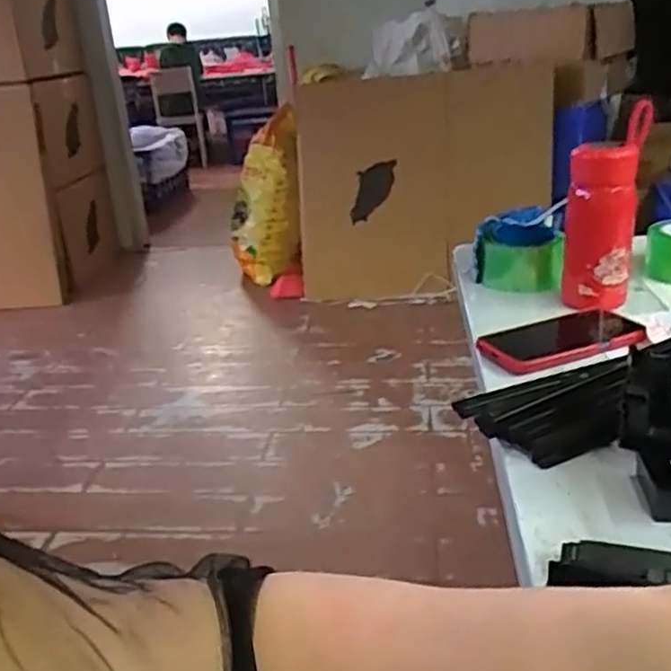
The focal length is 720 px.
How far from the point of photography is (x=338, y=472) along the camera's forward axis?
192.5 centimetres

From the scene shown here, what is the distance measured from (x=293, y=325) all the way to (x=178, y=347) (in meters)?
0.431

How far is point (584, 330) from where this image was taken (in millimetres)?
812

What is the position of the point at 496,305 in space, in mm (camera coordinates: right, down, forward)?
(198, -36, 892)

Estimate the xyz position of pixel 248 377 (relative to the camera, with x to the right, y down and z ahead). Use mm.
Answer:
(-282, 137, 2320)

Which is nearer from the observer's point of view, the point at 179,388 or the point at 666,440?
the point at 666,440

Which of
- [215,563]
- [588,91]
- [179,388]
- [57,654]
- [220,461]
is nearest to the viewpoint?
[57,654]

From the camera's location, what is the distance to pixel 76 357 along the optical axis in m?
2.455

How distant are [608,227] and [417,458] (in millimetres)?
1222

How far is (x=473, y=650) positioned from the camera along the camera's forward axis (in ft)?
0.908

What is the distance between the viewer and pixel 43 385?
2.287 metres

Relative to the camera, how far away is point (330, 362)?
237.7 centimetres

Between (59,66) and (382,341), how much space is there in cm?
152.4

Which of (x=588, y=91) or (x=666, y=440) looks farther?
(x=588, y=91)

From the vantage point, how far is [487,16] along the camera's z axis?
2.561 m

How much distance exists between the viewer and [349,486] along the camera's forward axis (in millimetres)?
1799

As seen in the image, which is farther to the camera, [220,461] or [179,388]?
[179,388]

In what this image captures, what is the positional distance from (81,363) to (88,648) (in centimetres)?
231.9

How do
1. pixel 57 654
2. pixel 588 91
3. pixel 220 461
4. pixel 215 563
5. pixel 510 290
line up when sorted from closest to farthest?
pixel 57 654, pixel 215 563, pixel 510 290, pixel 220 461, pixel 588 91

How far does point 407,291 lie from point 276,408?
883 mm

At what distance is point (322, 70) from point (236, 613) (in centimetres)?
261.7

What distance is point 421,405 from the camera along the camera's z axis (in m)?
2.101

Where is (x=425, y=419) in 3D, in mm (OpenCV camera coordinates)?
(254, 236, 2034)
